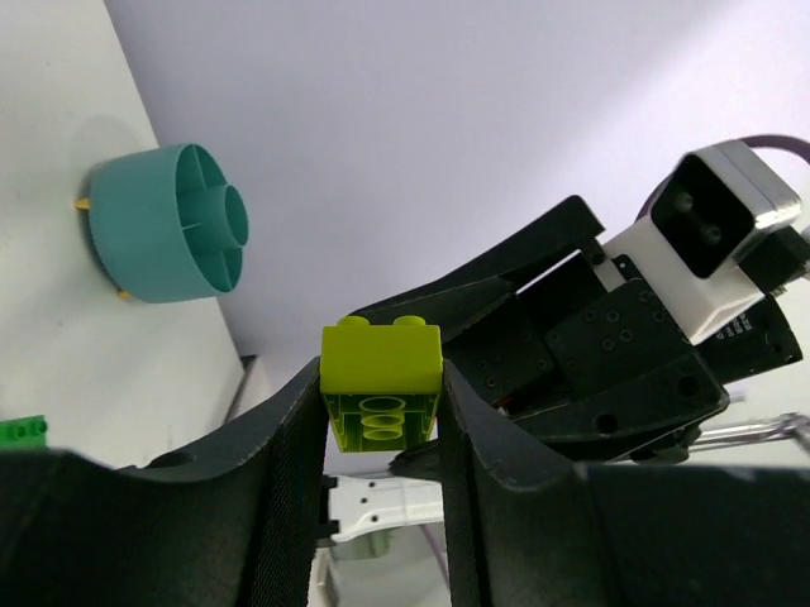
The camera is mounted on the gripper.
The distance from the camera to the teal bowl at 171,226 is 41.3 cm.
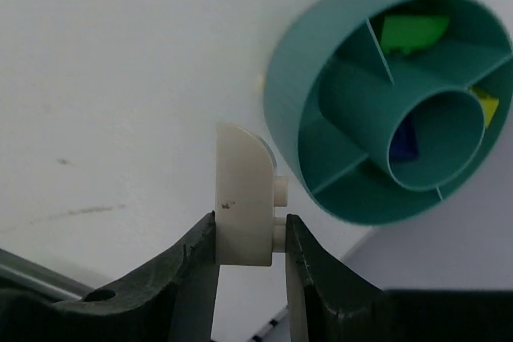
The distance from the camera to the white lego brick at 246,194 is 13.0 cm.
